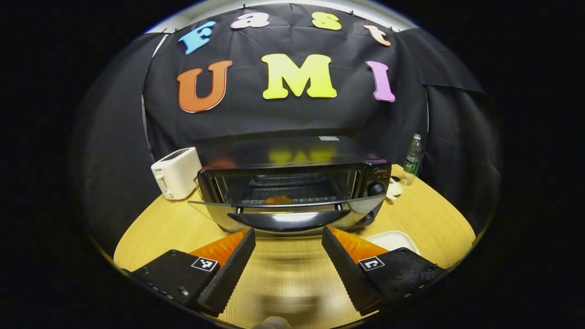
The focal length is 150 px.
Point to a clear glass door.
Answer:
(288, 209)

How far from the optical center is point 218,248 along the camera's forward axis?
0.295 feet

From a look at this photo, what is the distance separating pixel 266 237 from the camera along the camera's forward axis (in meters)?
0.271

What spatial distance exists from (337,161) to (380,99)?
0.608 meters

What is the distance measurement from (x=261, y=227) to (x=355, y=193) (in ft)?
0.529

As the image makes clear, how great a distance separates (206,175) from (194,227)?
8.34 inches

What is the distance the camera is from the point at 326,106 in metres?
0.543

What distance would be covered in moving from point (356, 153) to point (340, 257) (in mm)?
195

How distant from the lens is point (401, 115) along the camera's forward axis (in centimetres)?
56.1

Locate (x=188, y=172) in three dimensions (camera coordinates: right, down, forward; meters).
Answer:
(-0.349, 0.017, 0.407)

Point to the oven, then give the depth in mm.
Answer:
(292, 183), 400 mm

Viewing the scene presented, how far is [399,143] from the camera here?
630mm

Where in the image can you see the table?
(151,229)

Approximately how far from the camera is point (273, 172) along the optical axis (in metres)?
0.197

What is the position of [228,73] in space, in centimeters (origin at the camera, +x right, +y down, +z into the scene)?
(-26.8, -46.3, 46.1)

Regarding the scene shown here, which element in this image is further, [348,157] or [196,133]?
[196,133]

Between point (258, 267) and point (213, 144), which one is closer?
point (258, 267)

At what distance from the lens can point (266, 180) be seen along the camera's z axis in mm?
401

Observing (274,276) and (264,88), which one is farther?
(264,88)

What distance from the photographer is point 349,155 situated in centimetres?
22.3
